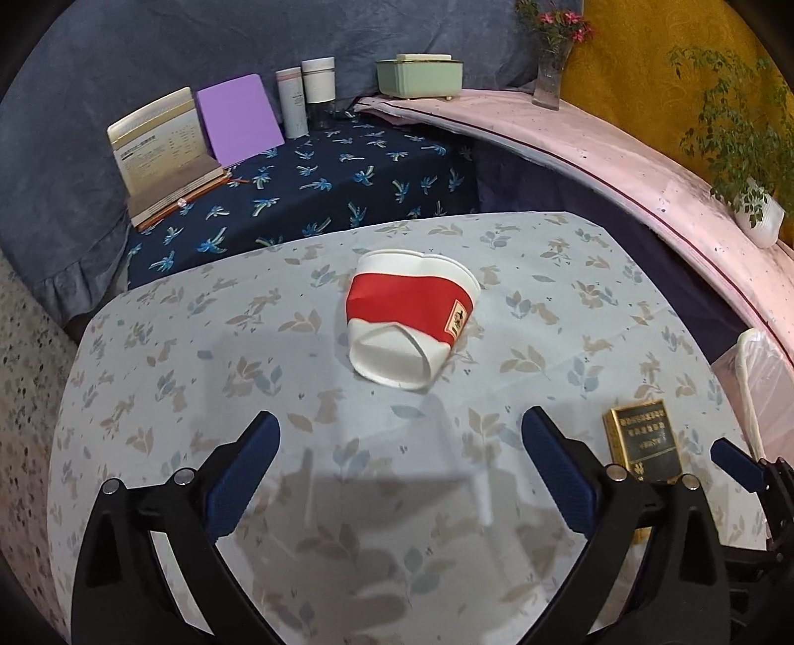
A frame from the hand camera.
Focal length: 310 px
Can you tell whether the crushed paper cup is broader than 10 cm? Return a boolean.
false

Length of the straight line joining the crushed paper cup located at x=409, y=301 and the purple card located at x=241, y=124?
~66 cm

